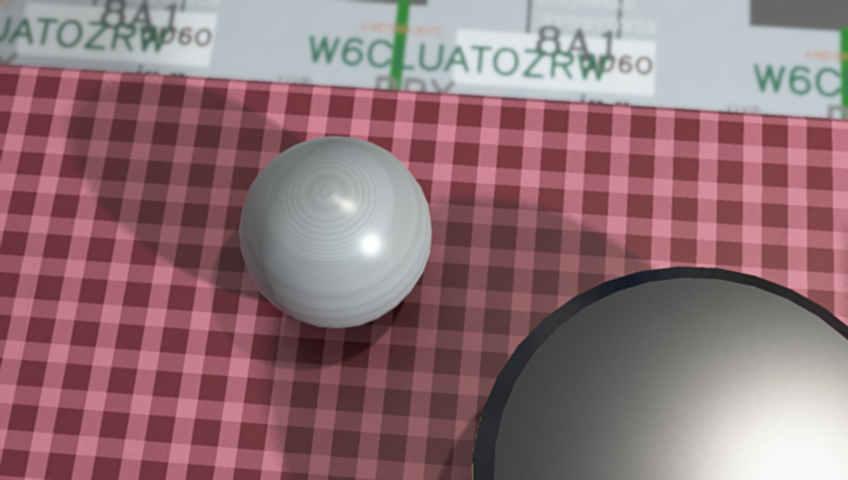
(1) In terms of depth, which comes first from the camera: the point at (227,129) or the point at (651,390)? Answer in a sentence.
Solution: Between the point at (227,129) and the point at (651,390), the lens is nearest to the point at (651,390).
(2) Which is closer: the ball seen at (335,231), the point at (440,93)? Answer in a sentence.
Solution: Measured from the camera, the closer of the ball seen at (335,231) and the point at (440,93) is the ball seen at (335,231).
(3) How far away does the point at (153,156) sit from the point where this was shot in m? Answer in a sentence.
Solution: The point at (153,156) sits 0.345 m from the camera.
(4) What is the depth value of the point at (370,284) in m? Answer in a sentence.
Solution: The photo places the point at (370,284) at a depth of 0.300 m.
